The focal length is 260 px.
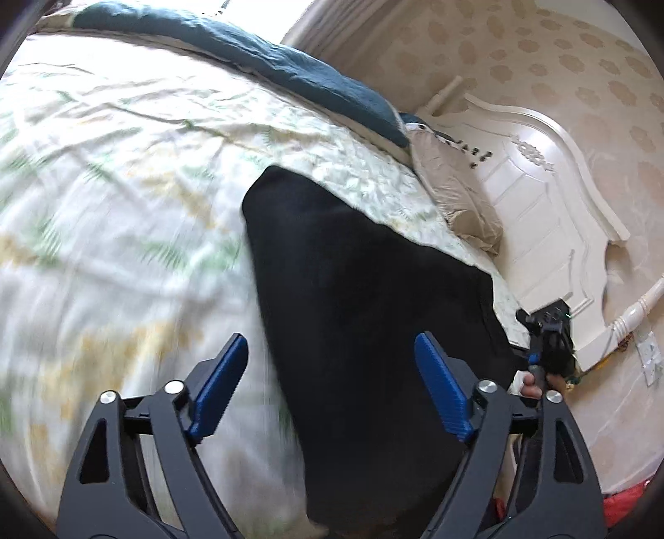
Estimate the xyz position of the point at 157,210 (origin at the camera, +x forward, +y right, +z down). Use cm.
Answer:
(15.5, -12.9, -4.3)

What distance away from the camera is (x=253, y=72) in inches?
20.76

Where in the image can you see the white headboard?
(552, 199)

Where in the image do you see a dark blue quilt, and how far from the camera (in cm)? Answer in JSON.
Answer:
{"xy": [266, 62], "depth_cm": 51.1}

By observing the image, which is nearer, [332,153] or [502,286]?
[332,153]

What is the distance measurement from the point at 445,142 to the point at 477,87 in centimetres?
71.5

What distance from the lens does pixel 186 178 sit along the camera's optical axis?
7.55 inches

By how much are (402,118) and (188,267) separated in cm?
102.4

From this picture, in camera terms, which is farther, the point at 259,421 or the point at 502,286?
the point at 502,286

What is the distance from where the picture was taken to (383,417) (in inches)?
6.11

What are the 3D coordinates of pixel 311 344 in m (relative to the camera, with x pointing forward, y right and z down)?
(0.161, -0.013, 0.049)

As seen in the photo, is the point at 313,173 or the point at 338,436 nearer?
the point at 338,436

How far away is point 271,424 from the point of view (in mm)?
128

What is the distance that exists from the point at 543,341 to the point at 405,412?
263 mm

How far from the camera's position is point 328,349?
164 millimetres

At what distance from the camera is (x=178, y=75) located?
1.002 ft

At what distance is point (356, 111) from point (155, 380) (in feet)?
2.72

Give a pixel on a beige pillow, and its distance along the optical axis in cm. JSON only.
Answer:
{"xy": [457, 195], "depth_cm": 70.4}

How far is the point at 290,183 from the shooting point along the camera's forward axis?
0.816 feet

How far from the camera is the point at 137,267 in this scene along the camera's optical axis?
125mm
